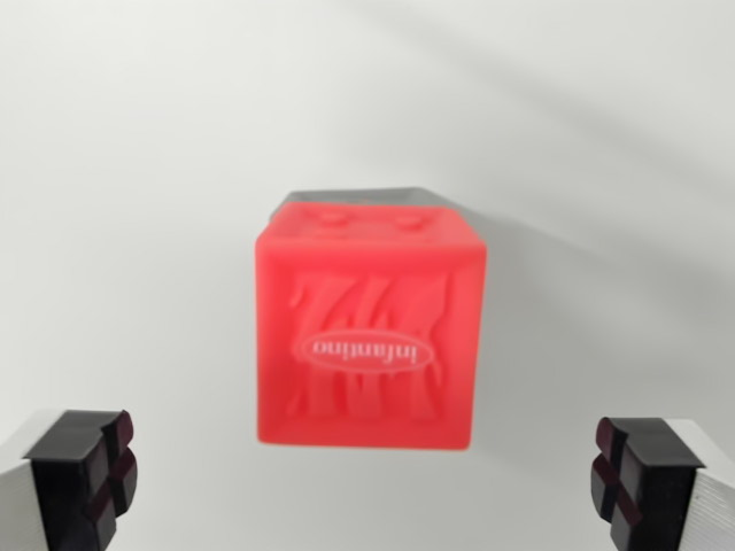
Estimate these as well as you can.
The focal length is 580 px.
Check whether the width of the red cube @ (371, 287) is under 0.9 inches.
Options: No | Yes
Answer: No
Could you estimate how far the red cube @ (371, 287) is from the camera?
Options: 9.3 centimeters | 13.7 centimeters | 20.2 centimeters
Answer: 13.7 centimeters
